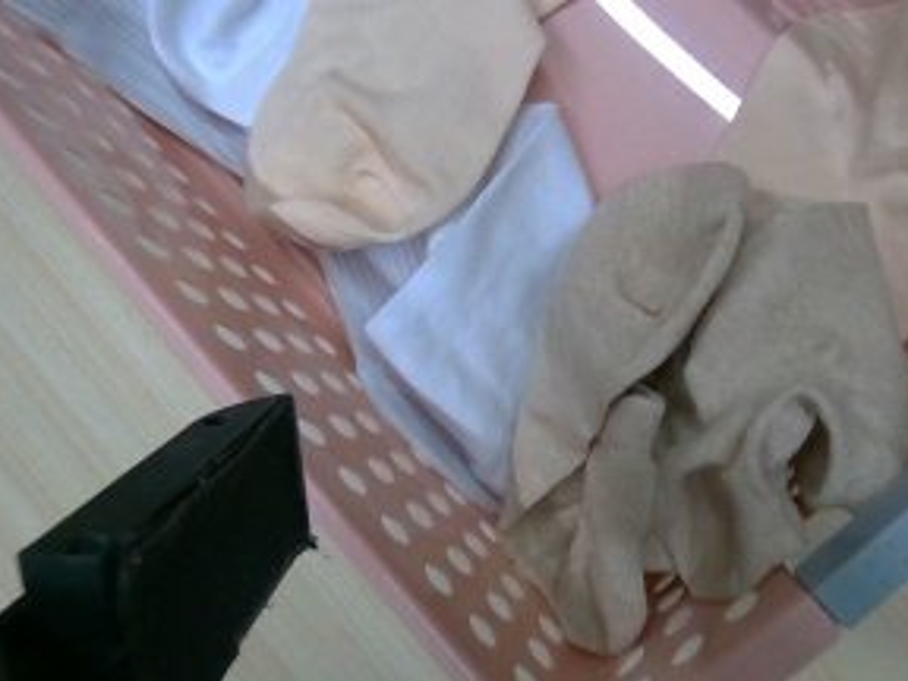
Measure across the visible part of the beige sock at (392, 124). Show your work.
True size ≈ 8.2 cm
Edges: (253, 124), (509, 124)
Apparent size = 509 - 253 = 256 px
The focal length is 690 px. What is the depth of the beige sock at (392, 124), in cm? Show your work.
Depth = focal length × true size / apparent size = 690 × 8.2 / 256 = 22.1 cm
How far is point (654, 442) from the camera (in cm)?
16.9
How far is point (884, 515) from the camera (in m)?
0.14
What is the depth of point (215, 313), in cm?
16.6
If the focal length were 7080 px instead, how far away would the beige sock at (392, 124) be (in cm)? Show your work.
Depth = focal length × true size / apparent size = 7080 × 8.2 / 256 = 226.8 cm
